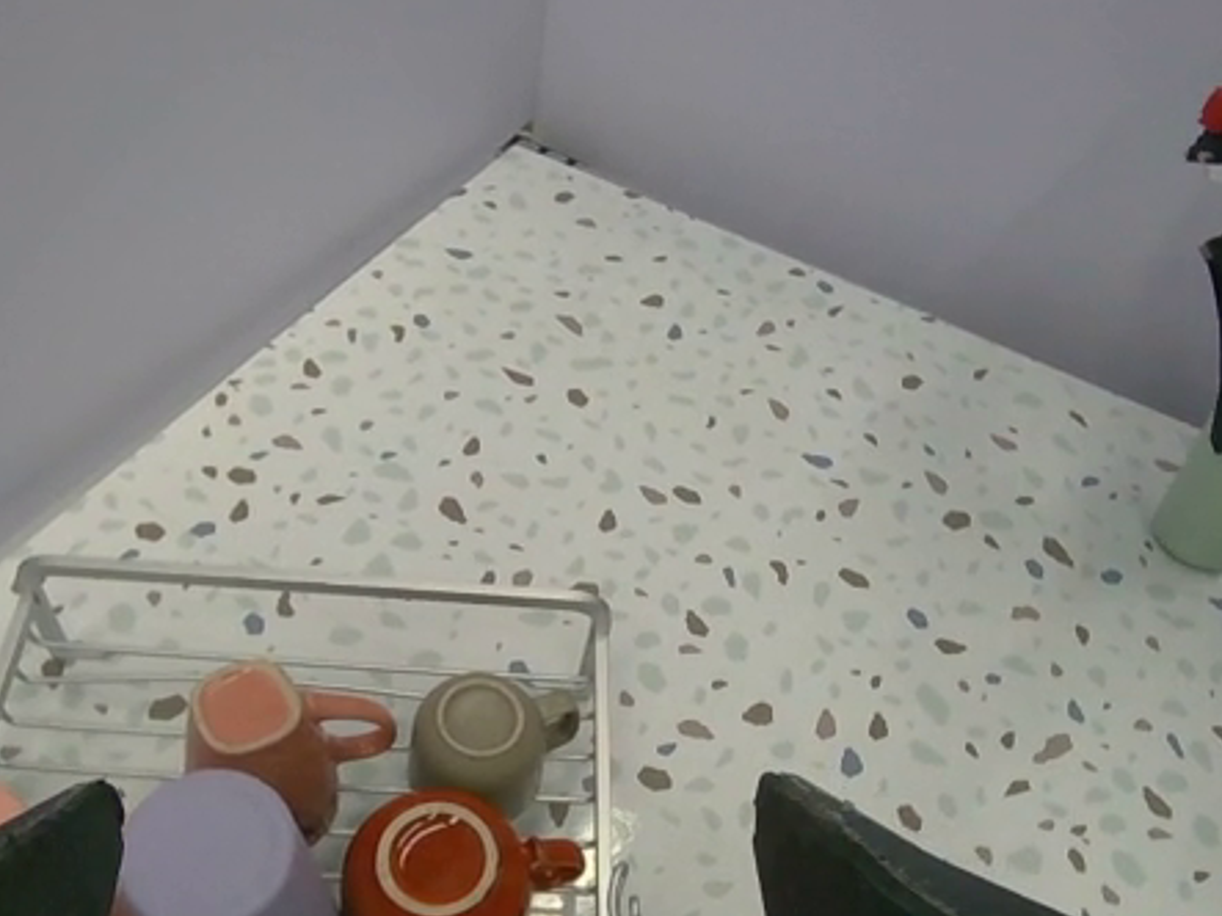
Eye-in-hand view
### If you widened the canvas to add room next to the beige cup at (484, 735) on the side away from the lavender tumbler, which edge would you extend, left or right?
right

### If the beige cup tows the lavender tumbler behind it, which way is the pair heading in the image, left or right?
right

